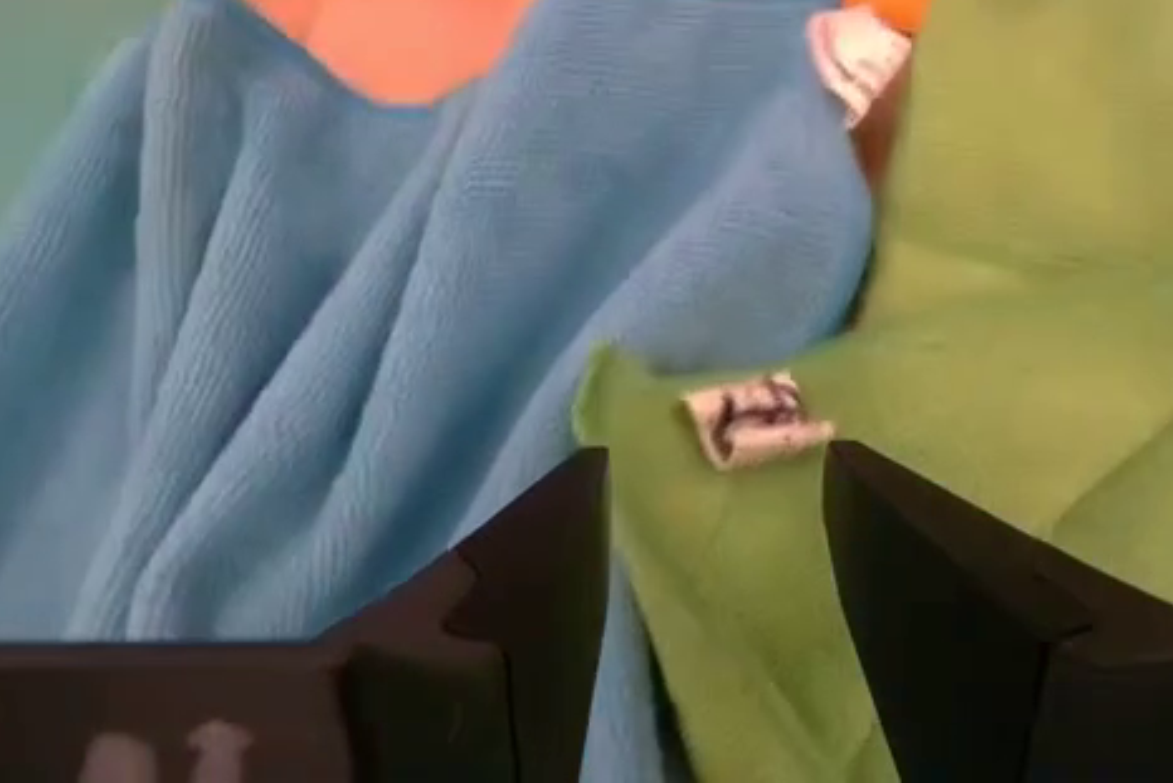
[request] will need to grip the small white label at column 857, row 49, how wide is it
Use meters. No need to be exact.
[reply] 0.02m
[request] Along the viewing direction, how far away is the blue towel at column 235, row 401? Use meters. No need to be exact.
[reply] 0.16m
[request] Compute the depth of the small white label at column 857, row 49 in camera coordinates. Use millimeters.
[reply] 180mm
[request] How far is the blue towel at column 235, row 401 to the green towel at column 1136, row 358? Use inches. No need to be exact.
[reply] 7in
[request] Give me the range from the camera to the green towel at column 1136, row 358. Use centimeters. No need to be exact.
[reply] 16cm
